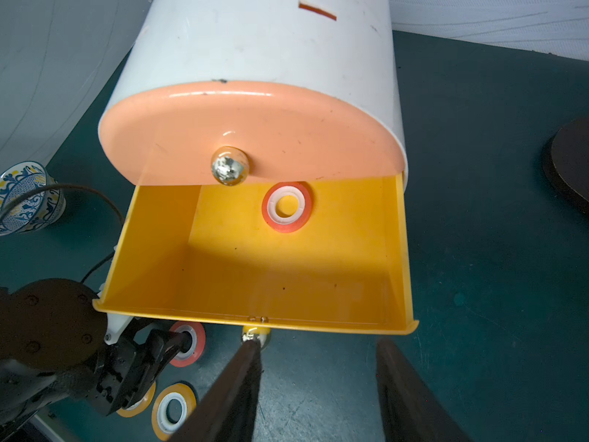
### Which one is closer to the lens, the surface at <293, 347> or the surface at <55, 113>, in this image?
The surface at <293, 347>

### Verify: the surface at <521, 381> has smaller depth from the camera than the surface at <252, 130>. Reply YES or NO.
NO

### In the actual world, the surface at <252, 130> is how far from the surface at <521, 381>?
35.7 centimeters

### Work out how far the surface at <78, 317> is from the surface at <293, 347>.
21.6 centimeters

### Compute the depth of the surface at <583, 378> in camera coordinates.
24.3 centimeters

### Tell me how far into the scene the surface at <78, 317> sits, measured from the camera.
20.1 centimeters

### How far is the surface at <523, 386> from me, looking through this camera?
25.3 centimeters

